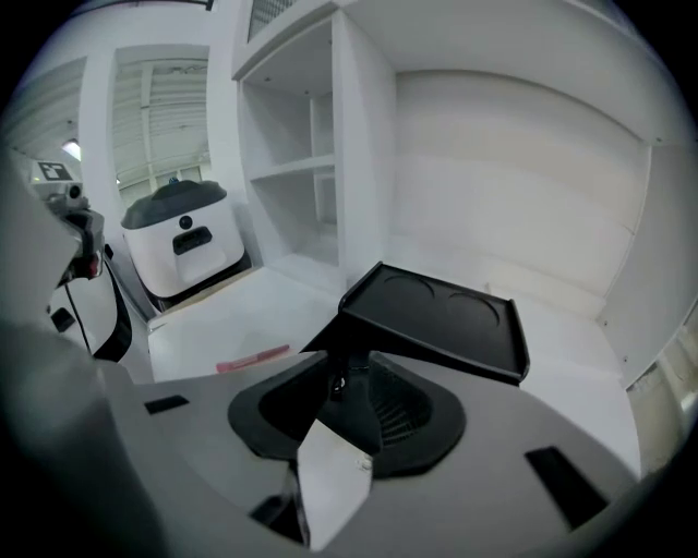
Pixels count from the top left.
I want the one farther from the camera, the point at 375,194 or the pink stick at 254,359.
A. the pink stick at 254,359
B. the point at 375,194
B
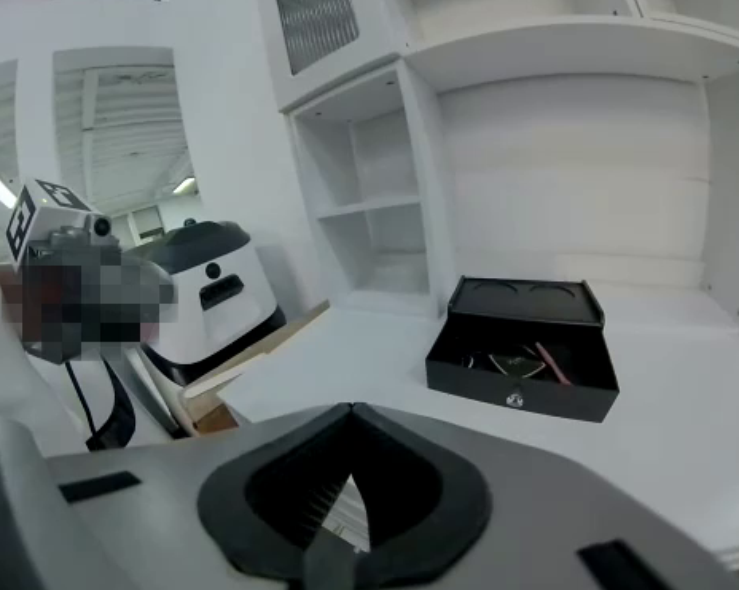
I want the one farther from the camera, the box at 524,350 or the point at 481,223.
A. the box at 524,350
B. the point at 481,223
B
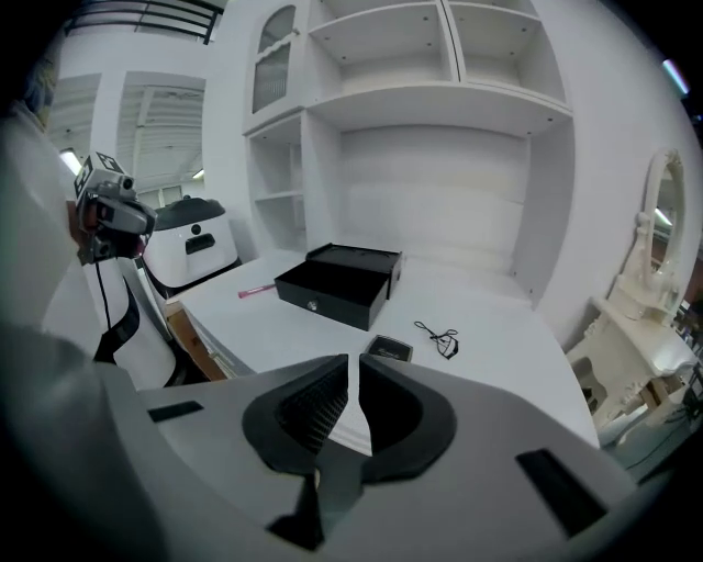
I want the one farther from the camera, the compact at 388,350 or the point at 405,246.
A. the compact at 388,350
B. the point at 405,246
B
